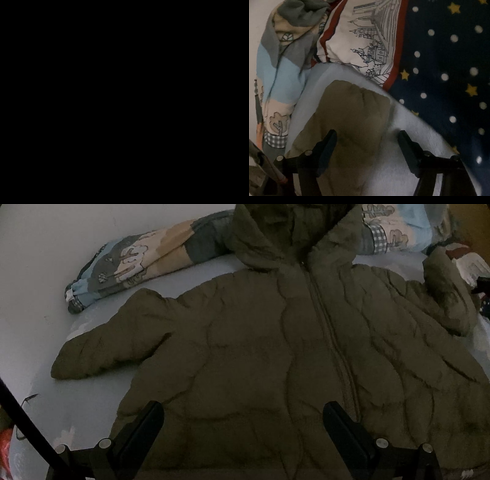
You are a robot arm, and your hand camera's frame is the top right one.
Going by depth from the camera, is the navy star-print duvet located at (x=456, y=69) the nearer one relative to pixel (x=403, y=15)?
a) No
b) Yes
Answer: b
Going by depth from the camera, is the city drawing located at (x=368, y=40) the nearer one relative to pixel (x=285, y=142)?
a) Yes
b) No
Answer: a
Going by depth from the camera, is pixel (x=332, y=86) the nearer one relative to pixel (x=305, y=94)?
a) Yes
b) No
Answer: a
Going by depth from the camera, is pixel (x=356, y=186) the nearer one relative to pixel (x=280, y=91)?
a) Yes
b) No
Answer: a
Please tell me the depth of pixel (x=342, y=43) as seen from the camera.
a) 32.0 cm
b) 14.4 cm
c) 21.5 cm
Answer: c
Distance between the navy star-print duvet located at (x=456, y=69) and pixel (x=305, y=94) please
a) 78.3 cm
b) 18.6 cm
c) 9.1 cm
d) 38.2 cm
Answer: d
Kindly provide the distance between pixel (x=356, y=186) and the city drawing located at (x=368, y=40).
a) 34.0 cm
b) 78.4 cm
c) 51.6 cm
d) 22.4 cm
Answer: d
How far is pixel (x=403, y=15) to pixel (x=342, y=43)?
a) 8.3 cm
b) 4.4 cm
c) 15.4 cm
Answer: c
